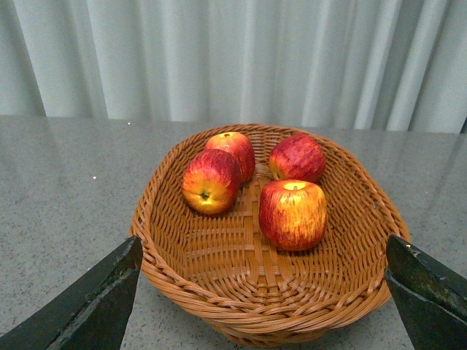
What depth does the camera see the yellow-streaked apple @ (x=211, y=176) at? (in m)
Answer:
~0.311 meters
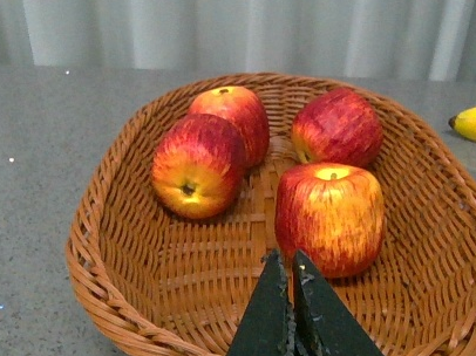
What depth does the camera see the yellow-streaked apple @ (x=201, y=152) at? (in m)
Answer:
~0.312 meters
